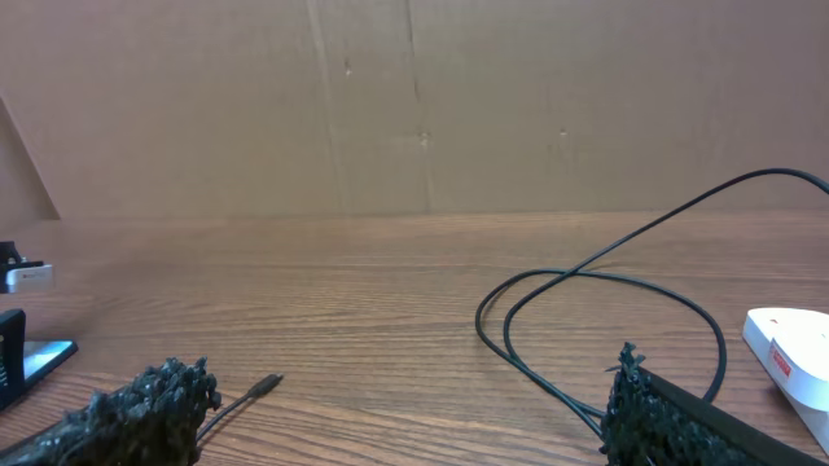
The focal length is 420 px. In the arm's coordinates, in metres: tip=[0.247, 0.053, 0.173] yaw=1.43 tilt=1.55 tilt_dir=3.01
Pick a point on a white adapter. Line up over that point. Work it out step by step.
White adapter: pixel (798, 344)
Going straight down, the gripper lands: below the image
Offset right in the image ≈ 0.231 m
Offset up in the image ≈ 0.140 m
Image right, in the arm's axes = (cos(yaw), sin(yaw)) = (cos(1.43), sin(1.43)) = (0.140, 0.990)
Image up, in the arm's axes = (-sin(yaw), cos(yaw)) = (-0.990, 0.140)
Move = offset right * image right + offset up * image up = 0.231 * (0.140, 0.990) + 0.140 * (-0.990, 0.140) = (-0.106, 0.248) m
New position = tip + move = (0.247, 0.053) + (-0.106, 0.248) = (0.141, 0.301) m
Length of the move = sqrt((-0.106)^2 + 0.248^2) = 0.270 m
Lined up before the move (within 0.02 m)? 0.270 >= 0.02, so no
